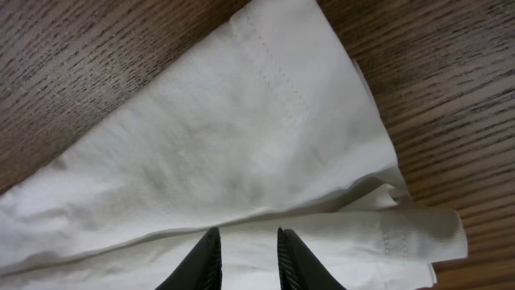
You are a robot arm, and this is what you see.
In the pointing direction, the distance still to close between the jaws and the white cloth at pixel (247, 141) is 29 millimeters.
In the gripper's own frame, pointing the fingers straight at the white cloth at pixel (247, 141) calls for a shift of 3 millimeters to the left and 26 millimeters up.
